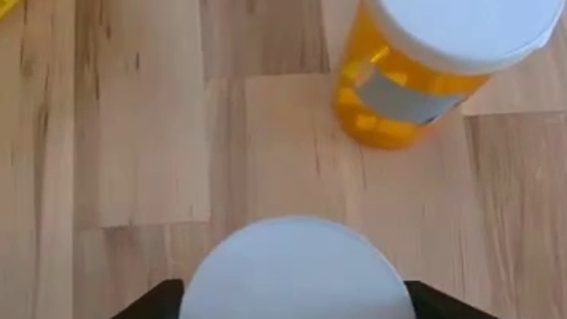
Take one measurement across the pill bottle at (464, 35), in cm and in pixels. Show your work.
Physical size ≈ 4.7 cm
Endpoints: (349, 35), (550, 35)
Apparent size = 550 - 349 = 201 px
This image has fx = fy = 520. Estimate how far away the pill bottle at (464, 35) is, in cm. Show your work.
Depth = focal length × physical size / apparent size = 520 × 4.7 / 201 = 12.2 cm
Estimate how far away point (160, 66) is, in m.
0.178
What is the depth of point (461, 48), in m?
0.110
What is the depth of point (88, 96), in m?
0.174
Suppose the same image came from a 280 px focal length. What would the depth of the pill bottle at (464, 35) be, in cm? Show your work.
Depth = focal length × physical size / apparent size = 280 × 4.7 / 201 = 6.5 cm
